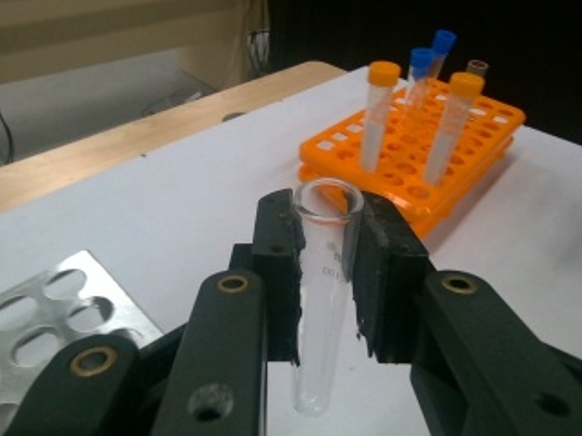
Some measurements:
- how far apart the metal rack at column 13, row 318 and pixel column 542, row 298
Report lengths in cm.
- 33.5 cm
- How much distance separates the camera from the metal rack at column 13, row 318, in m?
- 0.171 m
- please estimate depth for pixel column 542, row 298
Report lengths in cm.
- 29.6 cm
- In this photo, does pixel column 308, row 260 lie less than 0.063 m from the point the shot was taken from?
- No
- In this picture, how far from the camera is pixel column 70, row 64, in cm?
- 138.9 cm
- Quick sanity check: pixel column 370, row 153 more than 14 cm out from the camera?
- Yes
